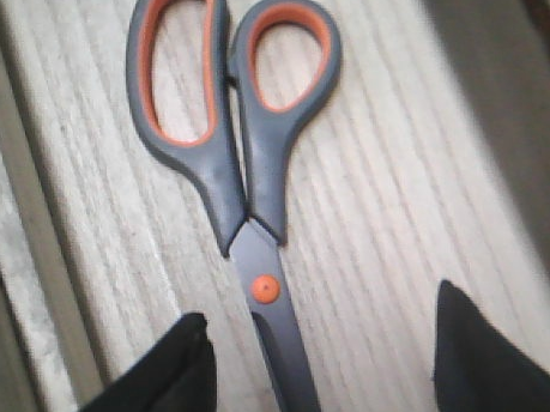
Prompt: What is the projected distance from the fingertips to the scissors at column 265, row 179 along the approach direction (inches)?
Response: About 3.7 inches along the axis.

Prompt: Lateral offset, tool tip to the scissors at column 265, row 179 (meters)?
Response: Around 0.022 meters left.

